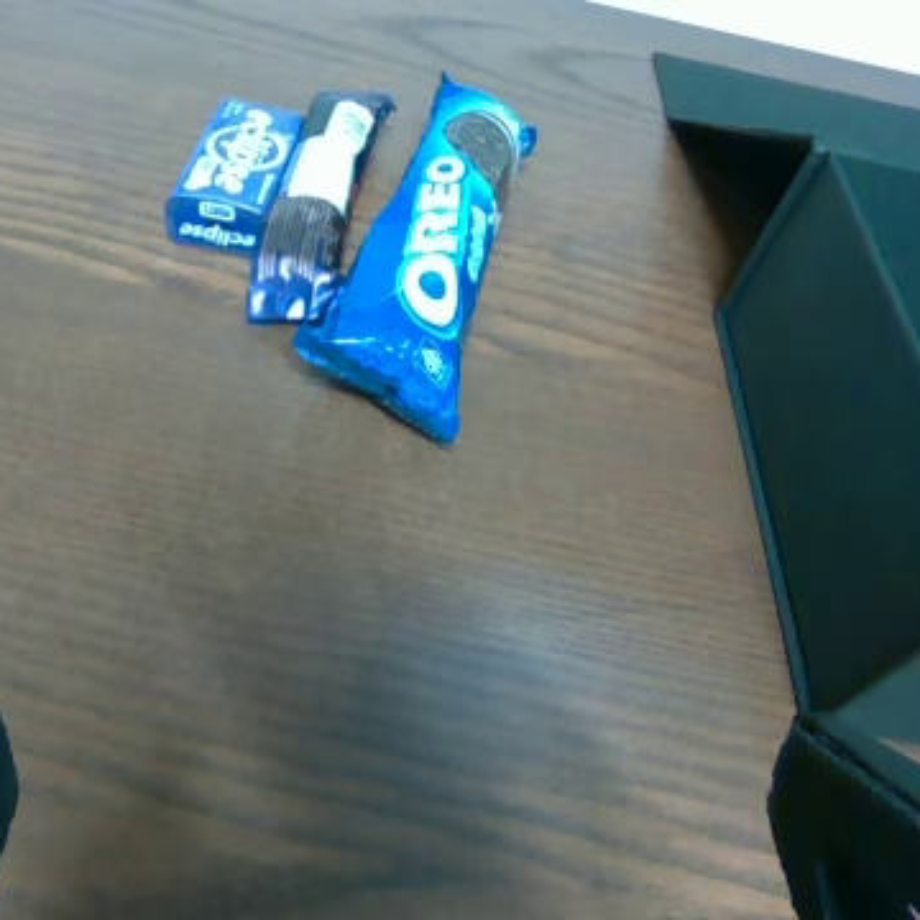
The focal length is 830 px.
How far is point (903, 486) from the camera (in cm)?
21.8
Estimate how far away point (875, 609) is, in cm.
22.0
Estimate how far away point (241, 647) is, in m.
0.226
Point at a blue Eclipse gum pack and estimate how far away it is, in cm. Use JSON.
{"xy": [223, 192], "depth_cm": 30.9}
